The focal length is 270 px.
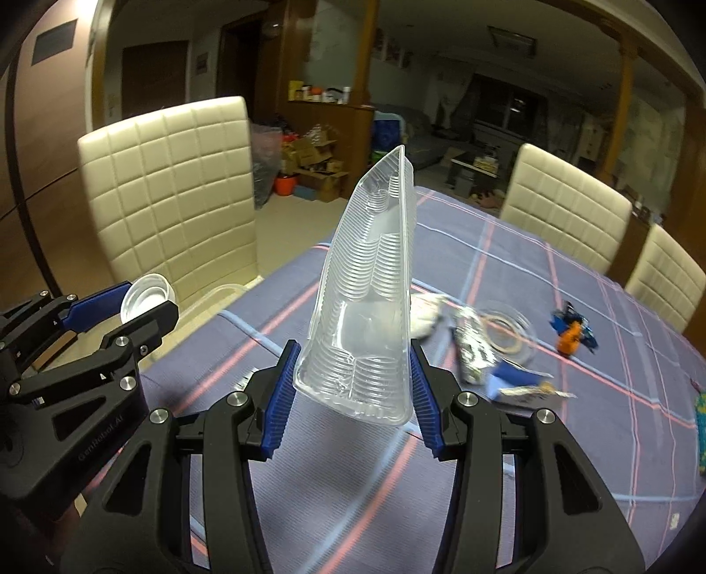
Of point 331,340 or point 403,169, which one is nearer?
point 331,340

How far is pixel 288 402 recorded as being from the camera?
94 millimetres

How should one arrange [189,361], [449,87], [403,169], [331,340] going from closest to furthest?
[331,340] < [403,169] < [189,361] < [449,87]

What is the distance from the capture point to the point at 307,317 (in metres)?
0.27

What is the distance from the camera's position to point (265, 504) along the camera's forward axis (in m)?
0.13

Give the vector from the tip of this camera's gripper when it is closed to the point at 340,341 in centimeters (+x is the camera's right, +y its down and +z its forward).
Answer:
(-0.7, -0.7, 0.7)

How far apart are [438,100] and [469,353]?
618.4 centimetres

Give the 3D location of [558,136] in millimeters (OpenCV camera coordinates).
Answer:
(4054, -2892, 3591)

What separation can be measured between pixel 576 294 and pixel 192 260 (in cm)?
79.8

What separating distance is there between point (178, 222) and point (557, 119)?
6125mm

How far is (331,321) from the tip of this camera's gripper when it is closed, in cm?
2.4

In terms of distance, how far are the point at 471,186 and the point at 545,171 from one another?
265.6 cm

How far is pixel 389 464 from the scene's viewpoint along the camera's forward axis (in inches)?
6.45

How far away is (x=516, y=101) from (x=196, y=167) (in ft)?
19.93

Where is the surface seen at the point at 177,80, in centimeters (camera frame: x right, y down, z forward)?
(-248.8, -288.4, 243.0)

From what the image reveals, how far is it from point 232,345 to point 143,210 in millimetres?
394

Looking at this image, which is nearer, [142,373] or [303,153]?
[142,373]

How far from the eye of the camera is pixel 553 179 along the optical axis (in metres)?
0.55

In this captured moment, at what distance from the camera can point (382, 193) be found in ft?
0.67

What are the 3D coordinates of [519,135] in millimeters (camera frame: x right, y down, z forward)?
(3470, -3076, 4250)

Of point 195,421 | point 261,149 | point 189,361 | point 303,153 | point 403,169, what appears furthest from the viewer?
point 303,153

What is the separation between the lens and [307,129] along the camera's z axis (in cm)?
220.7

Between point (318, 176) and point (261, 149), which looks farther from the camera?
point (318, 176)

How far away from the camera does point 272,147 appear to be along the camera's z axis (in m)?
1.96

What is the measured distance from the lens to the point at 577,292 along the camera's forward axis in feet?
1.22

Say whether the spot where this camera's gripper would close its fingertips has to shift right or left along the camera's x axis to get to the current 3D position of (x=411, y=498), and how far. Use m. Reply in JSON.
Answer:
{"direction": "right", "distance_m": 0.040}

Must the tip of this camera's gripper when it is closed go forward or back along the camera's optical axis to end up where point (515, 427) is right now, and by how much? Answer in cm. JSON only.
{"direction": "back", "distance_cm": 6.5}
